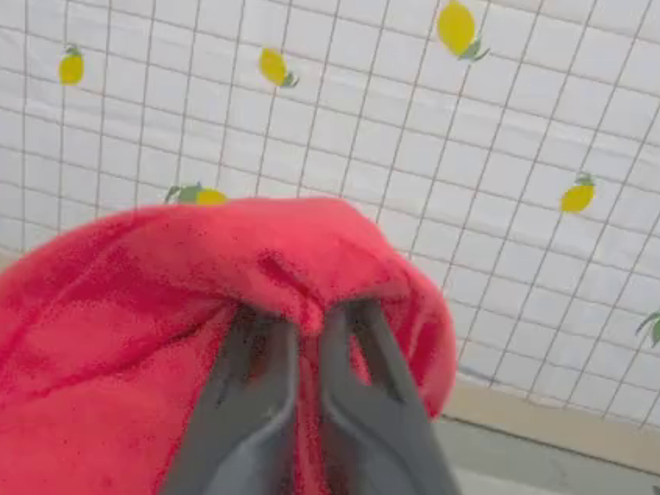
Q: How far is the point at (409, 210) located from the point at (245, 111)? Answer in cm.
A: approx 20.4 cm
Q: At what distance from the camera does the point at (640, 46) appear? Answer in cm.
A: The depth is 72.4 cm.
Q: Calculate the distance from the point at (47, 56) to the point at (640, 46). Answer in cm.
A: Best guess: 59.2 cm.
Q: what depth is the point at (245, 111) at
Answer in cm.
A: Close to 80.6 cm.
